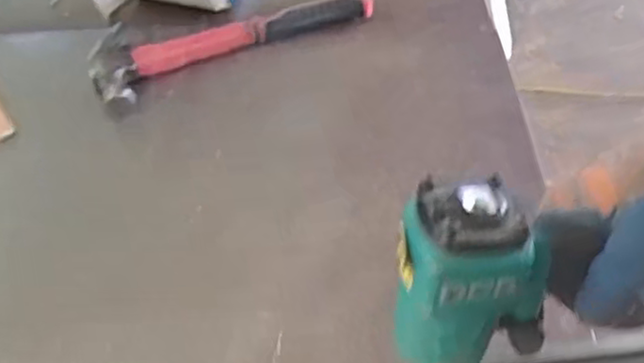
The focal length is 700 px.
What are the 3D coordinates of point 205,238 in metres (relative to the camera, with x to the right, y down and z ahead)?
(-0.102, 0.050, 0.624)

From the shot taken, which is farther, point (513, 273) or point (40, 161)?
point (40, 161)

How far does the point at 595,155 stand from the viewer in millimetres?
1735

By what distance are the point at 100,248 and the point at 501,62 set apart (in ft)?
1.59

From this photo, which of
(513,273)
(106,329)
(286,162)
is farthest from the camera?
(286,162)

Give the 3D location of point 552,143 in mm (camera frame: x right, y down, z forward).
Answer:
(586, -96, 1762)

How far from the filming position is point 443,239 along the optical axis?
12.49 inches

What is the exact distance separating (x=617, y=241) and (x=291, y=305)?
29.4 cm

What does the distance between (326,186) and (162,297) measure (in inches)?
7.27

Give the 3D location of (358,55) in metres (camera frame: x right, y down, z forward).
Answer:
(0.041, -0.141, 0.789)

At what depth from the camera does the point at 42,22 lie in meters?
0.95

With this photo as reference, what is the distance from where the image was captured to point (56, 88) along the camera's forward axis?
74.9cm

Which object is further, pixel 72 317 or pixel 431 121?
pixel 431 121

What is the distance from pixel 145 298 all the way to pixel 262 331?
102 mm

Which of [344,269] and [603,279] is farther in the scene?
[344,269]

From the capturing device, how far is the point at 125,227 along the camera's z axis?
630 mm

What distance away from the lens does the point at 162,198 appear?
0.65 metres

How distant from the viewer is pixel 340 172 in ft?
2.23

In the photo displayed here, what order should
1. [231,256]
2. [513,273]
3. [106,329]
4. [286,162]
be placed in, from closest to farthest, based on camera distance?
[513,273] < [106,329] < [231,256] < [286,162]

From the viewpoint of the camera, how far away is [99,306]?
573 millimetres

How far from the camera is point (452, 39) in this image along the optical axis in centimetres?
82.8

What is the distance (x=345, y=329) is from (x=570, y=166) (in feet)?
4.34

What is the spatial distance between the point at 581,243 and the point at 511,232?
7.0 centimetres
